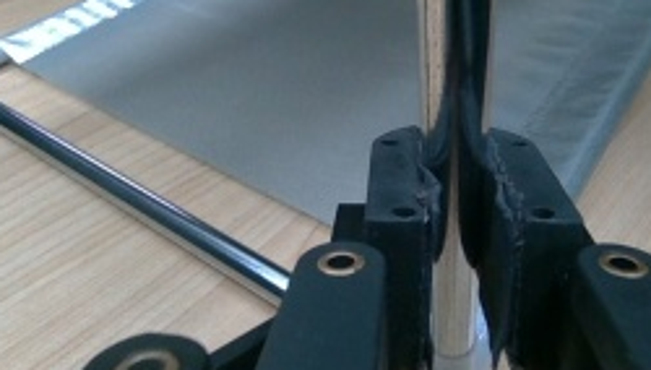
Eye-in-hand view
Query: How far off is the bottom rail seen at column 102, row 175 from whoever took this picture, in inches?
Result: 8.4 inches.
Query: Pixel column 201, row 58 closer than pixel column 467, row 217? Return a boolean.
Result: False
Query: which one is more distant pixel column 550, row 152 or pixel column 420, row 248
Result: Pixel column 550, row 152.
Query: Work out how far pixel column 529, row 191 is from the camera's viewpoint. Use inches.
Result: 3.2 inches.
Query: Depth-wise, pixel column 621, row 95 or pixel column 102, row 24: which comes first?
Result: Pixel column 621, row 95.
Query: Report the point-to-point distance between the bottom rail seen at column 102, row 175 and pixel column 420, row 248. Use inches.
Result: 6.4 inches.
